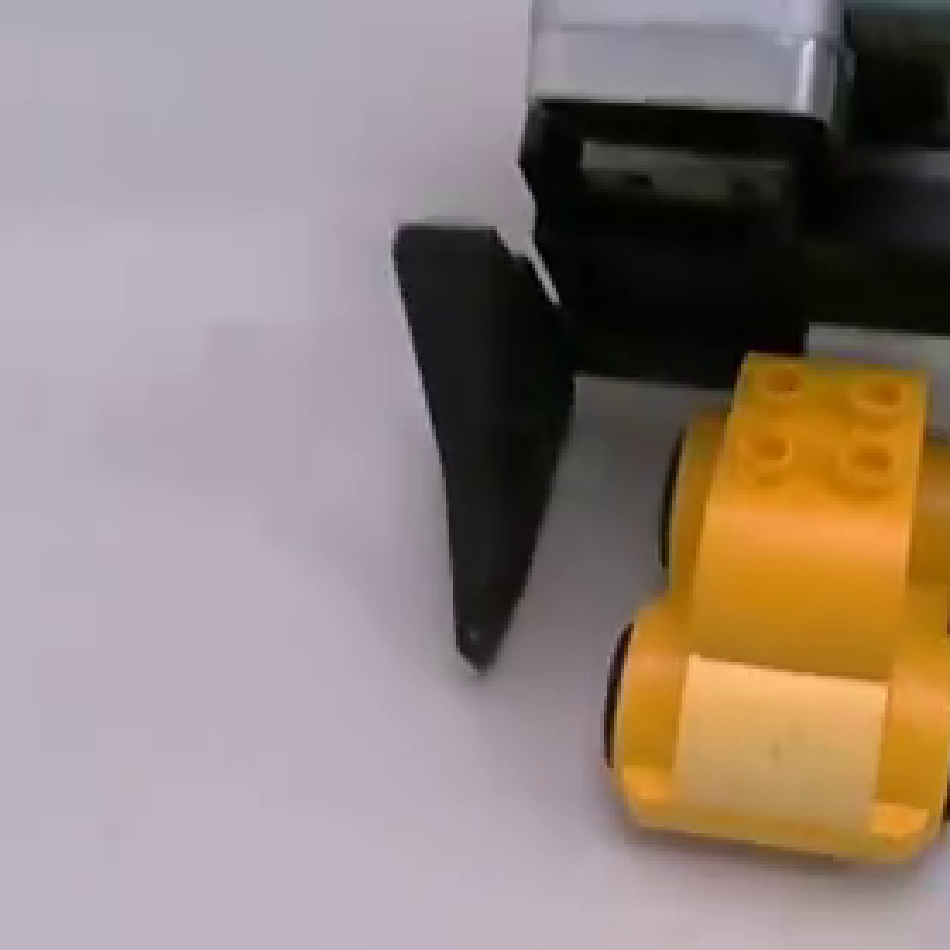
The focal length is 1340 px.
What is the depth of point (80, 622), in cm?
26.6
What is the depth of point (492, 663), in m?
0.259
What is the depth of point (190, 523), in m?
0.283
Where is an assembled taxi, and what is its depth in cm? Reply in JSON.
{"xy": [804, 601], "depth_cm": 20.6}
